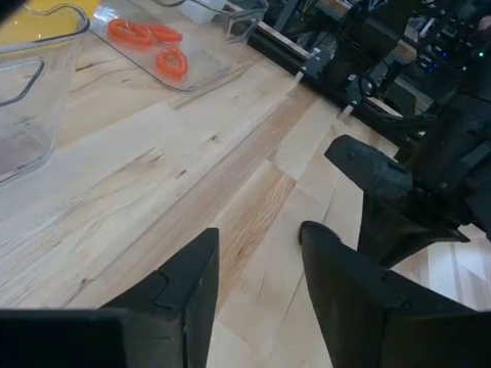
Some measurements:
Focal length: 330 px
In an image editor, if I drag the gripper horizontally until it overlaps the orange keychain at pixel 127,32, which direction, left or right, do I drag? left
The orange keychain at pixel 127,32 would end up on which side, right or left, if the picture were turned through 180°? right
